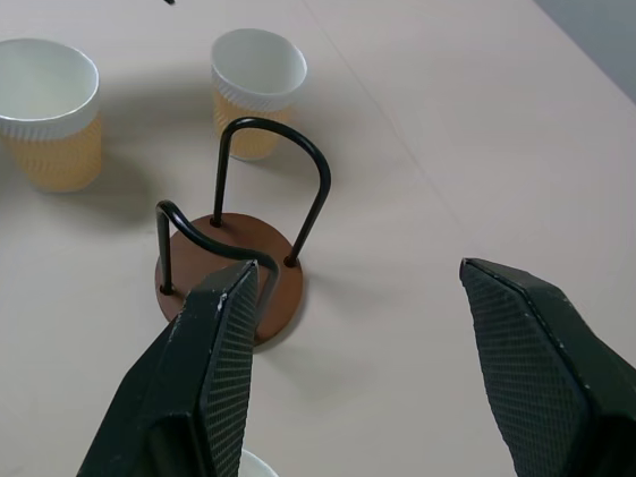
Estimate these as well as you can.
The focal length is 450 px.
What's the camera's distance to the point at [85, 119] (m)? 0.282 metres
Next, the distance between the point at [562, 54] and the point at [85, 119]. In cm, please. 60.7 centimetres
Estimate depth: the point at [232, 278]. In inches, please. 3.3 inches
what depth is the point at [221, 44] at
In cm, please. 34.1 centimetres
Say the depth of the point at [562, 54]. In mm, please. 604 millimetres
